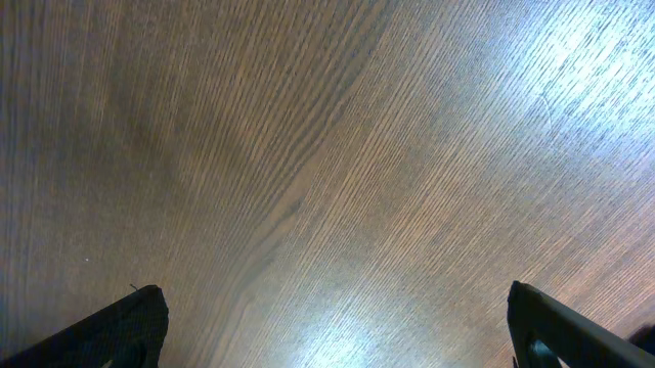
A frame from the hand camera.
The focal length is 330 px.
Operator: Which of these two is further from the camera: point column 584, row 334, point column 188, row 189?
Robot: Point column 188, row 189.
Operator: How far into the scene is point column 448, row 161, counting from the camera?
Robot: About 214 millimetres from the camera.
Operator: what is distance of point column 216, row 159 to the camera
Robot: It's about 218 millimetres away.
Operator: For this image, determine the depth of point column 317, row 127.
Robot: About 206 millimetres from the camera.
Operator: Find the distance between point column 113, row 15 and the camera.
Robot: That's 181 millimetres.
